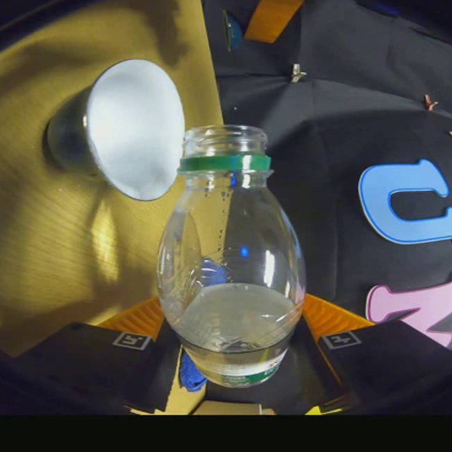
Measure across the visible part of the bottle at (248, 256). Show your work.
True size ≈ 6.0 cm
Endpoints: (158, 256), (301, 256)
Size in the image = 301 - 158 = 143 px
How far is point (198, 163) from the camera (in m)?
0.080
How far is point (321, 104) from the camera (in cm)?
52.2
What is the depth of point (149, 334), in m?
0.081
